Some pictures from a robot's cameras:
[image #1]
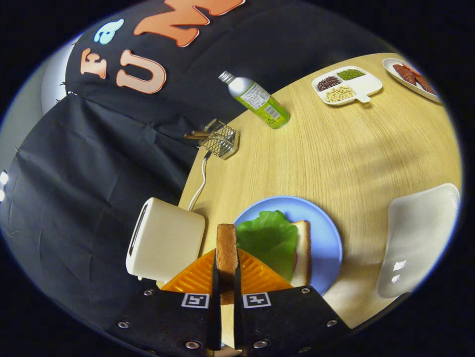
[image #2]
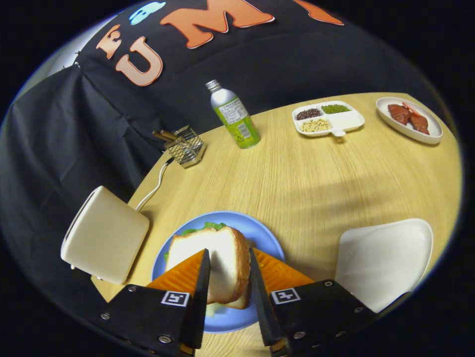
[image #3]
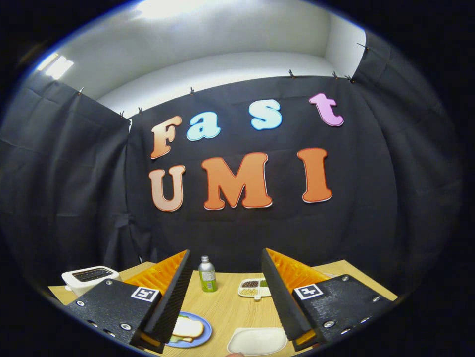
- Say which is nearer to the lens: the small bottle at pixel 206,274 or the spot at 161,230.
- The small bottle at pixel 206,274 is the nearer one.
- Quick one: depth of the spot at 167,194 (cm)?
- Roughly 97.7 cm.
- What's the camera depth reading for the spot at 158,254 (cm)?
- I'd say 98.6 cm.
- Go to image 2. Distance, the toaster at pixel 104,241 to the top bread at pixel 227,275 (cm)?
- roughly 28.1 cm
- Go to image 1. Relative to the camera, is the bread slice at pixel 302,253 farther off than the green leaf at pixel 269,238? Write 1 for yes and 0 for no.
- 0
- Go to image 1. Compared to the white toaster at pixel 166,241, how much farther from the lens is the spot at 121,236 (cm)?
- Roughly 39.3 cm farther from the camera.
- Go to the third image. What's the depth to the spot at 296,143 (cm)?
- Estimated at 81.0 cm.
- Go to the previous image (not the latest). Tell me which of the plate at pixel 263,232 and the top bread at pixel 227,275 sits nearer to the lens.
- That would be the top bread.
